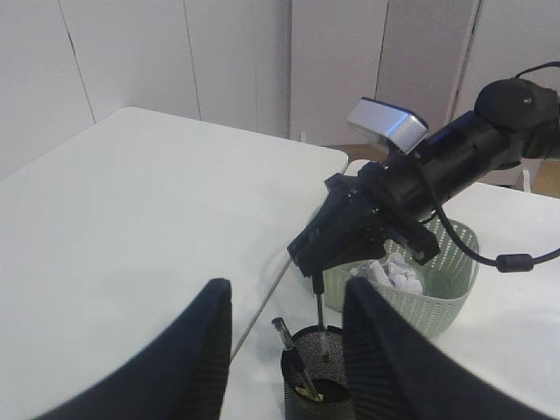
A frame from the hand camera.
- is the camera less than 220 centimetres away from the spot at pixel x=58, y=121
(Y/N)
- Y.
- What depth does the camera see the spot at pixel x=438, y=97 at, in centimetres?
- About 176.8 centimetres.
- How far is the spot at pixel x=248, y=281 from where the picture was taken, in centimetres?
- About 63.0 centimetres.
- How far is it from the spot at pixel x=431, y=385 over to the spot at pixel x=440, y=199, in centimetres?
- About 35.2 centimetres.
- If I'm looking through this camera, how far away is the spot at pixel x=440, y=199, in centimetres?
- About 39.9 centimetres.
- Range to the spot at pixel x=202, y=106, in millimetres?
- About 1422 millimetres.
